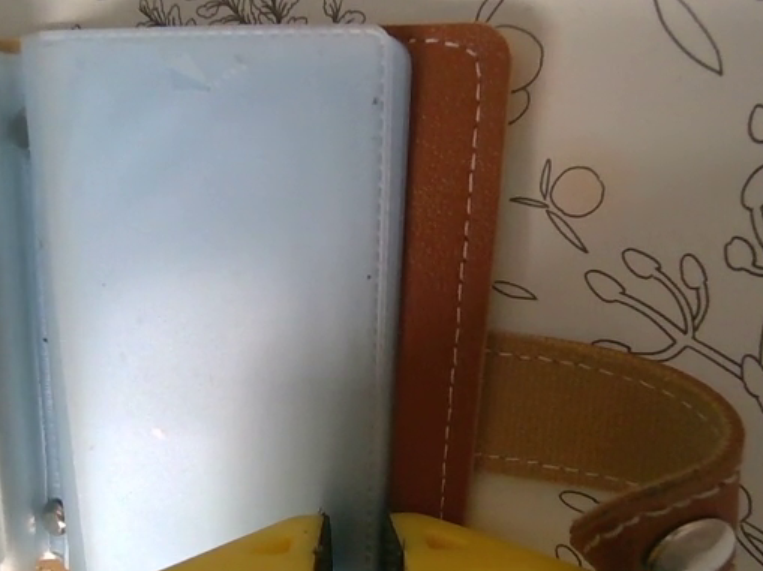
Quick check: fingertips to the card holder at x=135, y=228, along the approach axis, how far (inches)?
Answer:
0.7 inches
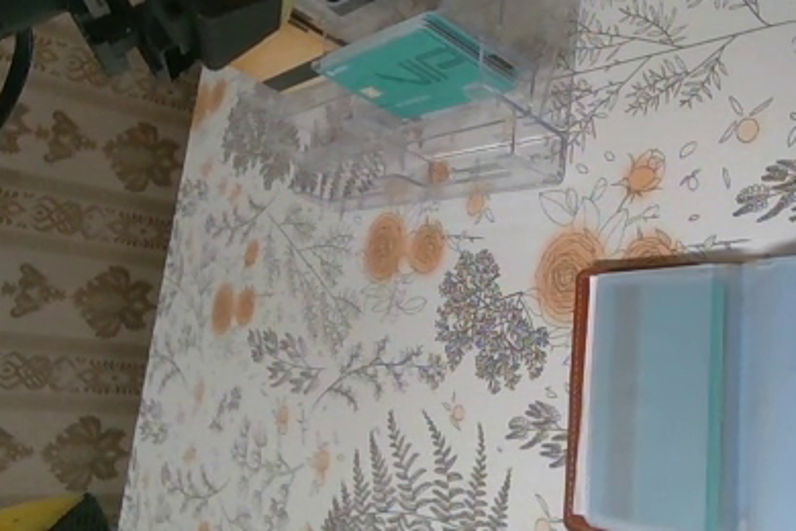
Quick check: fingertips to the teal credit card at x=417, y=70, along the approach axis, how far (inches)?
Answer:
11.2 inches
